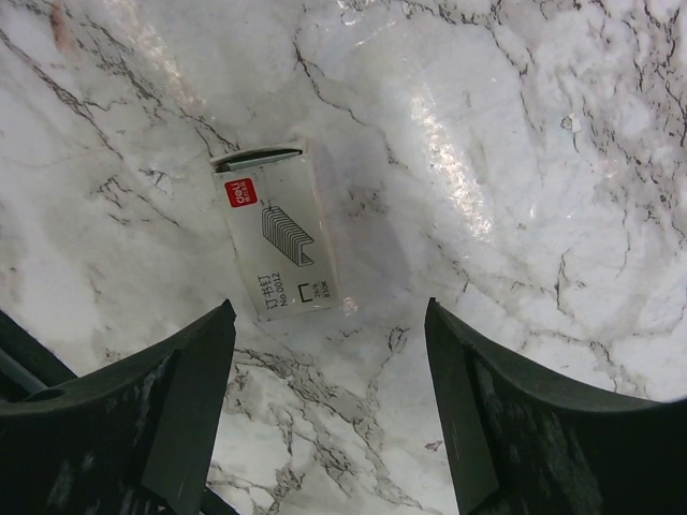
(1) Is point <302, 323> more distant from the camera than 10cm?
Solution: Yes
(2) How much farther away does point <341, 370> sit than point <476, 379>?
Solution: Around 9.2cm deeper.
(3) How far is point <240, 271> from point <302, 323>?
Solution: roughly 3.3cm
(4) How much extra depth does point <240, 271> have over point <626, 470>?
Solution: It's 11.2cm farther away.
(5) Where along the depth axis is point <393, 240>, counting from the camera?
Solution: 15.8cm from the camera.
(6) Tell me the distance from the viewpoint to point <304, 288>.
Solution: 16.0cm, roughly.
